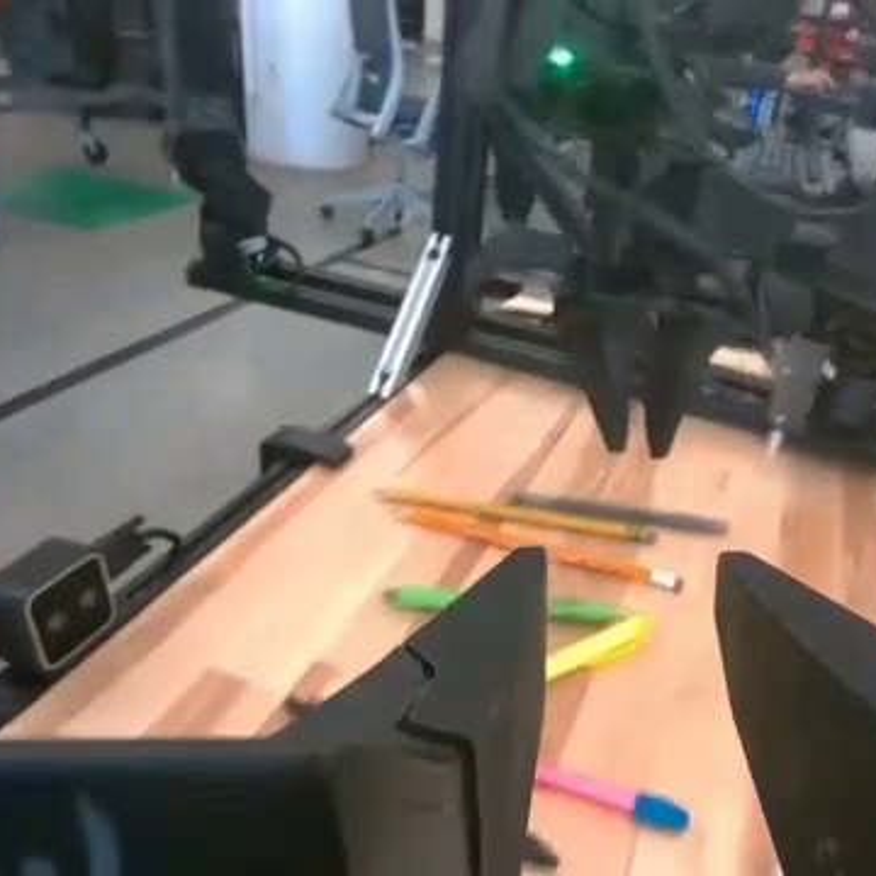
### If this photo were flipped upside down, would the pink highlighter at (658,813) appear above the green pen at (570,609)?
yes

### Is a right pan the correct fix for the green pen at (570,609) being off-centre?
yes

